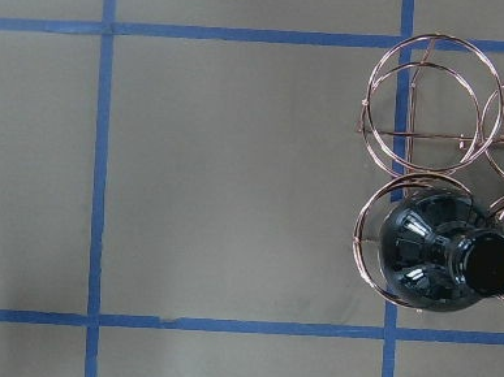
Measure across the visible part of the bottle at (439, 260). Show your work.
Physical size ~ 6.6 cm
Edges: (402, 298), (487, 213)
Size in pixels = sqrt((487 - 402)**2 + (298 - 213)**2) = 120 px
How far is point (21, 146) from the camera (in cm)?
48.9
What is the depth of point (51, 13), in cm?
48.6
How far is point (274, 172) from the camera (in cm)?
49.1
